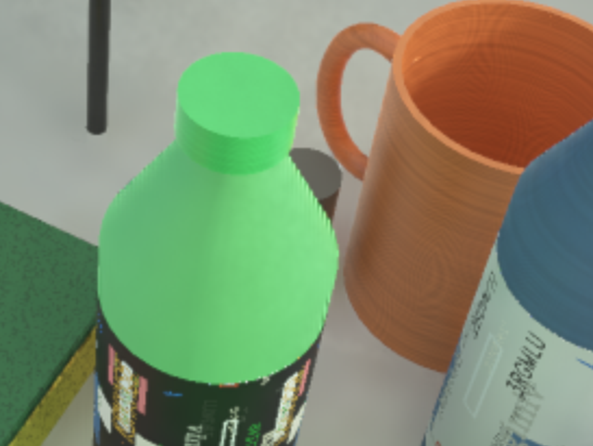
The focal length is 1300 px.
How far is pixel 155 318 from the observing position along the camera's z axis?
13.29 inches

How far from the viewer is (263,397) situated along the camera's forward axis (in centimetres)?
36.3

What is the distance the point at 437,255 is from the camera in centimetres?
45.8

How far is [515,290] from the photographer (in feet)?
1.224

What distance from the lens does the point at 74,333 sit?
450mm

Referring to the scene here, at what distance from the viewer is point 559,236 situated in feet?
1.160
